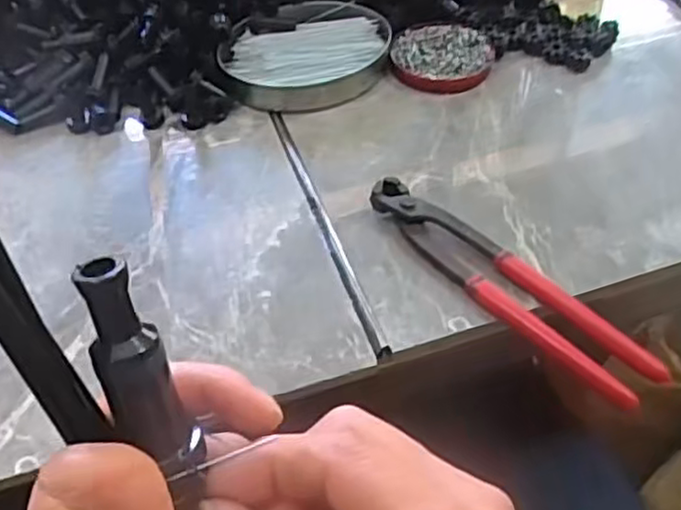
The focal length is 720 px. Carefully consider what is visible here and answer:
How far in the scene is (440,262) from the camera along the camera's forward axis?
442 mm

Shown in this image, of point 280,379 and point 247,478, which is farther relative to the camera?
point 280,379

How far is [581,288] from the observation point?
0.43 metres

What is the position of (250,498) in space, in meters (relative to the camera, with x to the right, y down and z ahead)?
(-0.025, 0.069, 0.202)

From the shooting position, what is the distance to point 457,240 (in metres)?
0.45

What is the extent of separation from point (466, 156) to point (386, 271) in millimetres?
119

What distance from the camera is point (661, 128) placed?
51.8cm

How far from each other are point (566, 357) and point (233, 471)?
24.2cm

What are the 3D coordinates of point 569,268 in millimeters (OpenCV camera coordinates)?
(139, 8, 437)

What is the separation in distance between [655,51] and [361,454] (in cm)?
50.1

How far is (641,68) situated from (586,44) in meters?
0.05

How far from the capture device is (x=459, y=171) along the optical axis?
495mm

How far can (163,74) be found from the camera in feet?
1.78

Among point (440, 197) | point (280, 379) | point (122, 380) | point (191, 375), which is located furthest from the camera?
point (440, 197)

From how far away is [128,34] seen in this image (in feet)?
1.81

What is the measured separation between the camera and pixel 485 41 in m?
0.57

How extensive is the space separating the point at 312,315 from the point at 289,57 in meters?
0.23

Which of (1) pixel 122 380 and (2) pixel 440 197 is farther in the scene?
(2) pixel 440 197

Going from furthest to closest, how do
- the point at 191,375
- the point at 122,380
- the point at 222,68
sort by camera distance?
the point at 222,68 → the point at 191,375 → the point at 122,380

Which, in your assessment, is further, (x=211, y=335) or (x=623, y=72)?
(x=623, y=72)

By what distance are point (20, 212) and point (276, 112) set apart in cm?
19.4

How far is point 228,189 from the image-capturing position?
0.49m

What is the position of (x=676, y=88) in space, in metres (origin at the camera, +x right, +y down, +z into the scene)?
(0.254, -0.126, 0.543)
